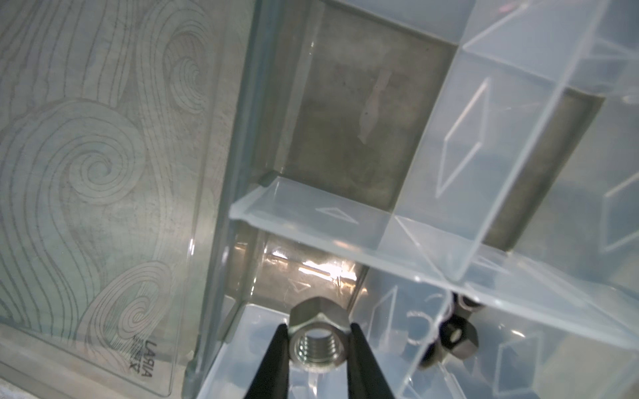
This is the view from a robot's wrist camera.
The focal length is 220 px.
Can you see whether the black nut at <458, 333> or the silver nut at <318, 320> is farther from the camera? the black nut
